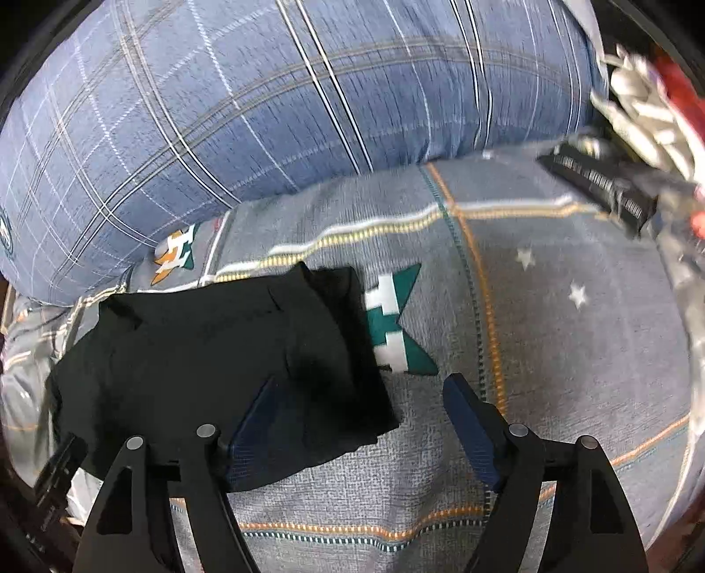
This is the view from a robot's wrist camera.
Can you estimate how far the bed at x=551, y=335 is from pixel x=222, y=142? -> about 31.3 centimeters
Estimate the camera's range to the bed at x=551, y=335. -> about 13.7 centimeters
how far between pixel x=317, y=519 and the teal-and-white emblem at x=392, y=331 -> about 13.1 centimeters
